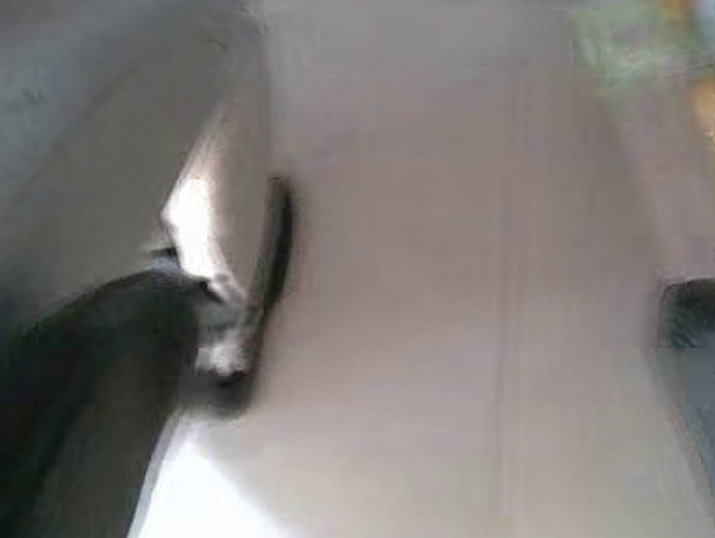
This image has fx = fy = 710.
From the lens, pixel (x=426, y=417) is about 0.567 metres away.
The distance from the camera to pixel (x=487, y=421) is 0.562 metres.
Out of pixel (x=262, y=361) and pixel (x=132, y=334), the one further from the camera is pixel (x=262, y=361).
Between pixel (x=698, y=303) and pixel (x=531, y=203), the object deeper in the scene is pixel (x=531, y=203).
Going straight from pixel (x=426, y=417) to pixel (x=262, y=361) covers 0.138 metres.
